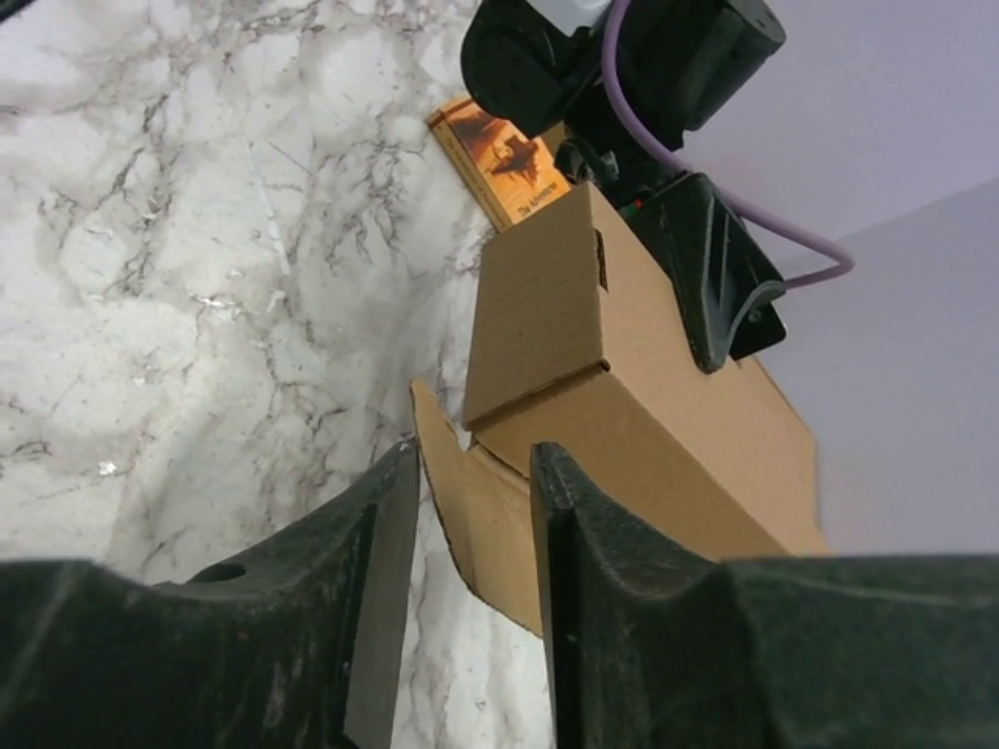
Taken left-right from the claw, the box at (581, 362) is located 0.028 meters right.
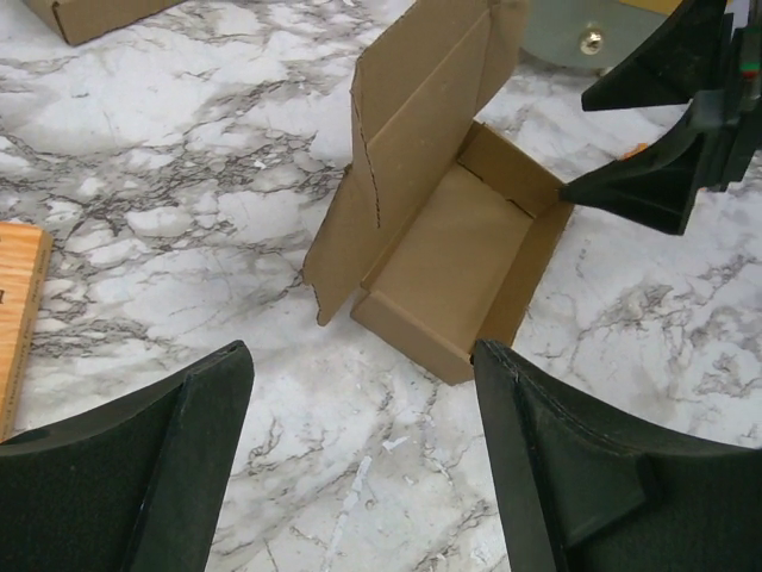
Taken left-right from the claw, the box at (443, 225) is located 0.057 meters right.
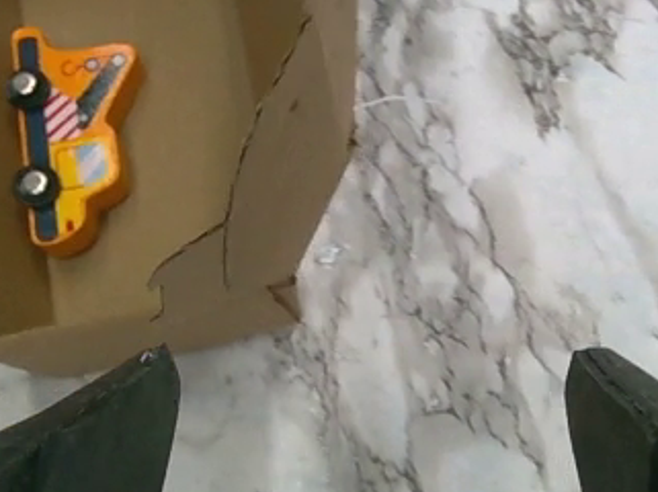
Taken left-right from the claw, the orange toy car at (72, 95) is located 0.116 meters left.
